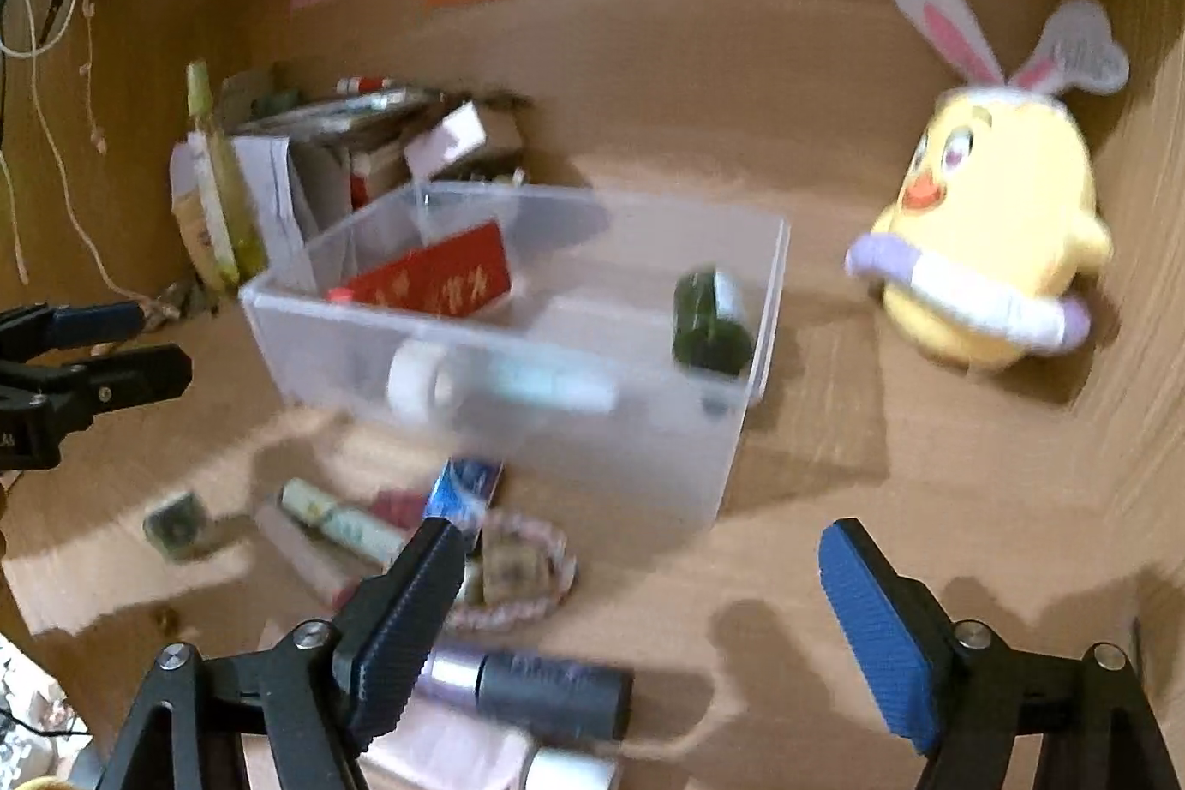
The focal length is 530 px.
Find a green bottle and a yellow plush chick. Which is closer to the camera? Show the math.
Green bottle: pixel (712, 337), depth ≈ 25.4 cm
Yellow plush chick: pixel (997, 198), depth ≈ 21.5 cm
Comparison: 21.5 < 25.4
Answer: yellow plush chick
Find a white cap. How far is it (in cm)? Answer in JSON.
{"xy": [573, 786], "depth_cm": 11.5}
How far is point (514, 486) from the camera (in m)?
0.228
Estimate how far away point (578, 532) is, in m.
0.209
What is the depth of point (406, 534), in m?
0.191
